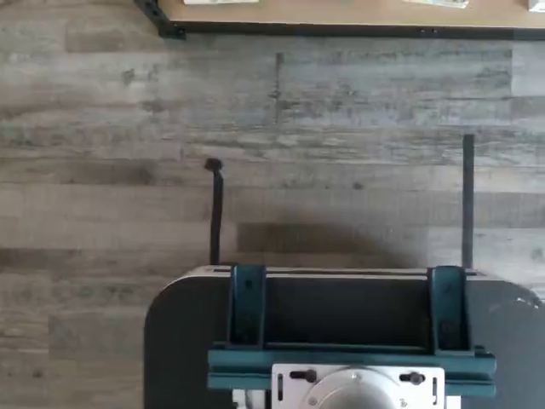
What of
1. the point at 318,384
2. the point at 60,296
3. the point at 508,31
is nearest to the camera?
the point at 318,384

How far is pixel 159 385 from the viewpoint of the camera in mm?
653

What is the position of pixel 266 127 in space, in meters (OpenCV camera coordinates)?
(-0.024, -0.161, 0.956)

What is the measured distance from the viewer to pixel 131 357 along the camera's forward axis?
99.7 centimetres

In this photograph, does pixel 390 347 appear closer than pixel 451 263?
Yes

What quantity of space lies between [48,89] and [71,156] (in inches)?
5.21

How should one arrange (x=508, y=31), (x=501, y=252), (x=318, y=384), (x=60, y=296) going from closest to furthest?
(x=318, y=384) < (x=508, y=31) < (x=501, y=252) < (x=60, y=296)

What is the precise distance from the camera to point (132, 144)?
0.977m

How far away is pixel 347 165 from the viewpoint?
3.110 ft

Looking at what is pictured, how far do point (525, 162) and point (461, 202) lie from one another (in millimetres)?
132

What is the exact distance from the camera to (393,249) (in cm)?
95.0

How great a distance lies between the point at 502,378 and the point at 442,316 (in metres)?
0.127

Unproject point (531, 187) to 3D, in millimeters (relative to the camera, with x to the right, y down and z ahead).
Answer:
(453, -46, 929)

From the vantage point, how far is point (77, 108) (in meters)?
0.982

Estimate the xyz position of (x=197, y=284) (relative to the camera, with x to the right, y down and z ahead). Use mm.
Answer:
(-103, 88, 643)

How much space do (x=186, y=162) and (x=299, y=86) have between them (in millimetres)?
254

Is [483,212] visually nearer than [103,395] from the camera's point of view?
Yes

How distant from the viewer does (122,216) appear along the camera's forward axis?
985 mm

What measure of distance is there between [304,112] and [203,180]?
0.227 meters

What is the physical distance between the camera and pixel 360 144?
37.19 inches

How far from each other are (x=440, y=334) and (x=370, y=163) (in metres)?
0.428

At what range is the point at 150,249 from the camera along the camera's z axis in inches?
38.73

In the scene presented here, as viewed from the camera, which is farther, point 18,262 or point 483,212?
point 18,262
